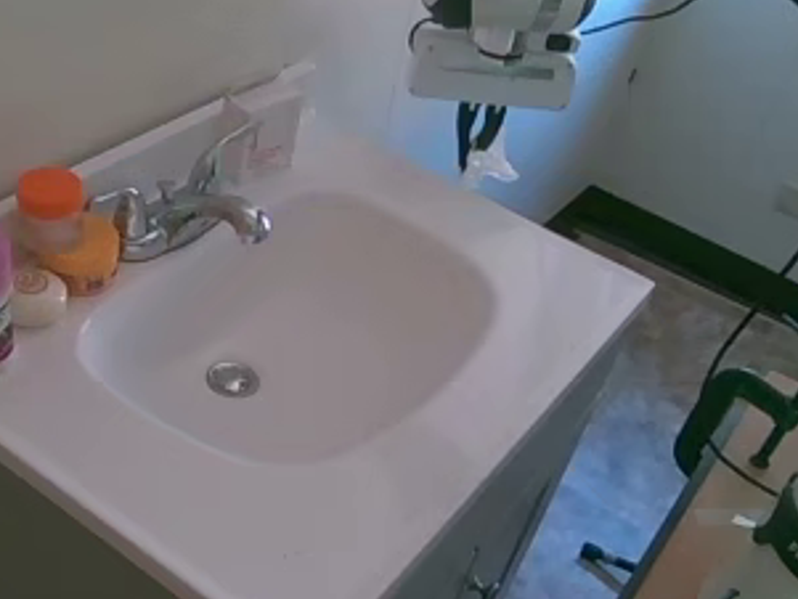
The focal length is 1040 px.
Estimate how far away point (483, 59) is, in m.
1.20
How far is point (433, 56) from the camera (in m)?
1.21
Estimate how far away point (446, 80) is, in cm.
122.8
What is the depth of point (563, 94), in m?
1.24
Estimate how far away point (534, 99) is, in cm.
124.1
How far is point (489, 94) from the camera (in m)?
1.24
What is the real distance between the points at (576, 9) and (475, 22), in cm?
10.4
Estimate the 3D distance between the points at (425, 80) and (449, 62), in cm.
3.4
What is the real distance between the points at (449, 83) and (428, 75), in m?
0.03
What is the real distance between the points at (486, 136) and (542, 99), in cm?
7.9
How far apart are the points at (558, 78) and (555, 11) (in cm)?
17.8
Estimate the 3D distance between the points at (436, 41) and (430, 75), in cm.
4.2
